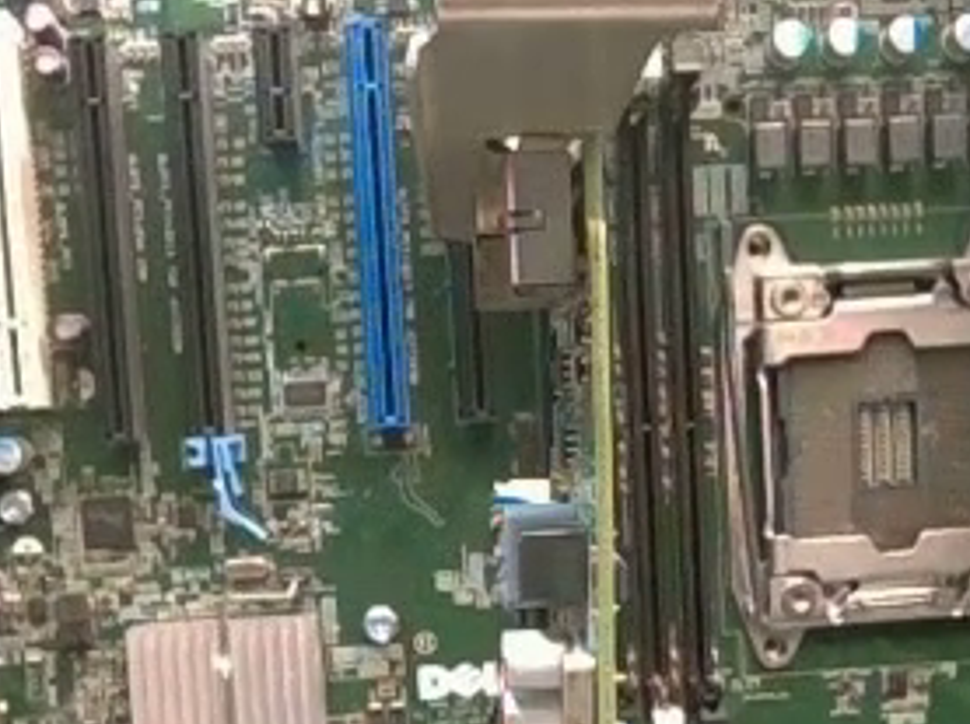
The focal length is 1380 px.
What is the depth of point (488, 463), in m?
0.322
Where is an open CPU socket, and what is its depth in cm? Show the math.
Pixel: (887, 424)
Edge pixels: (878, 263), (891, 619)
Span in pixels = √((891 − 878)² + (619 − 263)²) = 356 px
Physical span ≈ 8.3 cm
Depth = focal length × physical span / span in pixels = 1380 × 8.3 / 356 = 32.2 cm
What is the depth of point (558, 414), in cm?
32.1
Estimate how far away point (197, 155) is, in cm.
31.1
